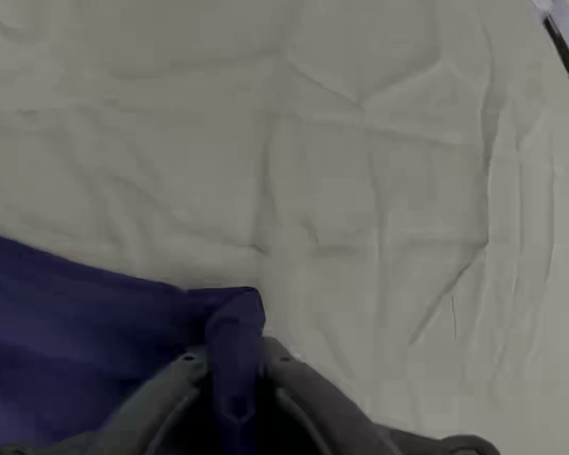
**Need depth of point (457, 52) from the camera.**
roughly 6.0 inches

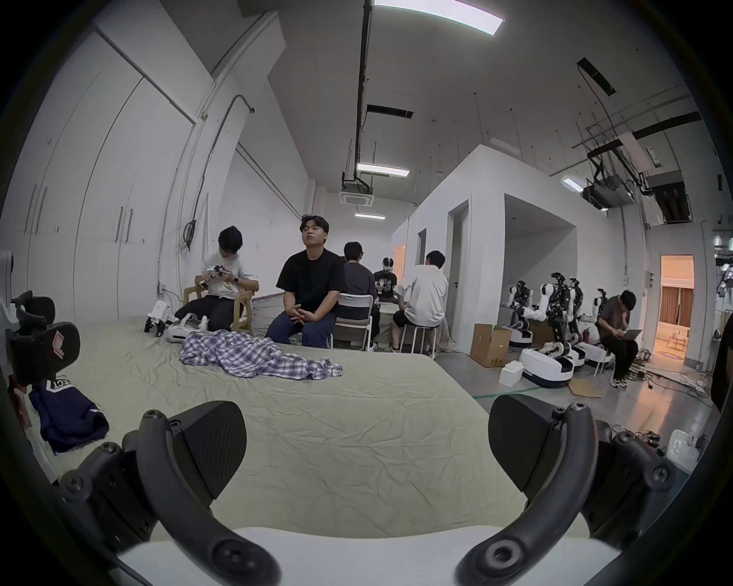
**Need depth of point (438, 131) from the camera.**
roughly 189.2 inches

